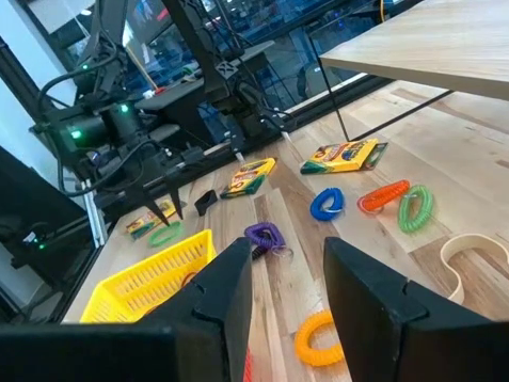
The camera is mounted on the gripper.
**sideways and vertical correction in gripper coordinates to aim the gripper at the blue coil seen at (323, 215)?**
right 6 centimeters, then down 11 centimeters

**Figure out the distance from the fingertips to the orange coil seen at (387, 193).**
30 centimeters

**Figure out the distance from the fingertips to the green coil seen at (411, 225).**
25 centimeters

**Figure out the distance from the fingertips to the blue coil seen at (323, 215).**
30 centimeters

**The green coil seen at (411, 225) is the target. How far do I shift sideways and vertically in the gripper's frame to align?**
right 13 centimeters, then down 9 centimeters

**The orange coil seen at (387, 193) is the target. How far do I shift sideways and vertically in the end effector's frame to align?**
right 12 centimeters, then down 8 centimeters

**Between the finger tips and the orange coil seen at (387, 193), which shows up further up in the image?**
the orange coil seen at (387, 193)

